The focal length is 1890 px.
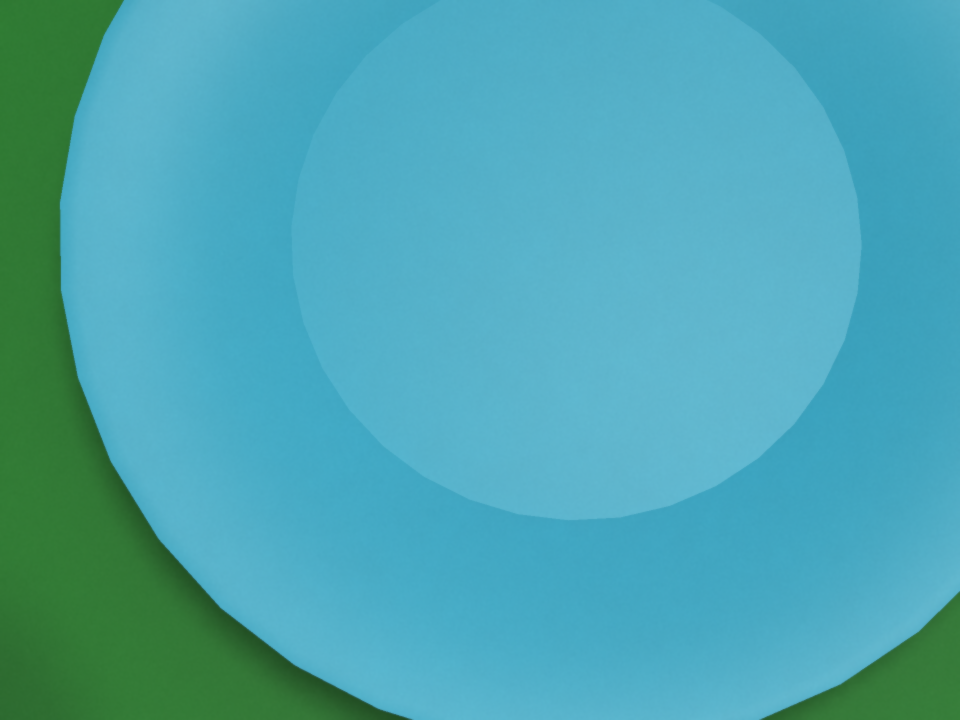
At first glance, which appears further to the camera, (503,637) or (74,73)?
(74,73)

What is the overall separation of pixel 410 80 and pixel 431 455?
0.07 meters

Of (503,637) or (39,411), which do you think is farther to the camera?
(39,411)

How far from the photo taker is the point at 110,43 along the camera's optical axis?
0.34m

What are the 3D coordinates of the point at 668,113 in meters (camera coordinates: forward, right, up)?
(0.352, 0.035, 0.046)

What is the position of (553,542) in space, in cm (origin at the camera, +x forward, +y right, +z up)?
(33.5, 1.3, -3.2)

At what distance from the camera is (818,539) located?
1.080 ft

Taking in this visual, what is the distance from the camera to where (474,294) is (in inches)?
13.61

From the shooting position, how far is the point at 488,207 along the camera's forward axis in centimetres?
34.9

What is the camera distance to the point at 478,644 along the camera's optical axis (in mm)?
324

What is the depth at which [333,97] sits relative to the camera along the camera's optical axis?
0.35 meters

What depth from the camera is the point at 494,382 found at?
1.123ft

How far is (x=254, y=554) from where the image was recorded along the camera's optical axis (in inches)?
12.85

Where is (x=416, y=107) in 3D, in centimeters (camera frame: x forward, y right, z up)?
(35.3, -1.2, 4.7)

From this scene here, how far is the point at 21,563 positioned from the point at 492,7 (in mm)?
135

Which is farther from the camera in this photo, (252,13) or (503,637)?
(252,13)

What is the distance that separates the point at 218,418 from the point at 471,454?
0.150 ft

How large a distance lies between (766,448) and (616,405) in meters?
0.03

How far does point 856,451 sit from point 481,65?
0.327 ft

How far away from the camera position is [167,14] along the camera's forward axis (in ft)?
1.13

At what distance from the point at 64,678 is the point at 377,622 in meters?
0.06
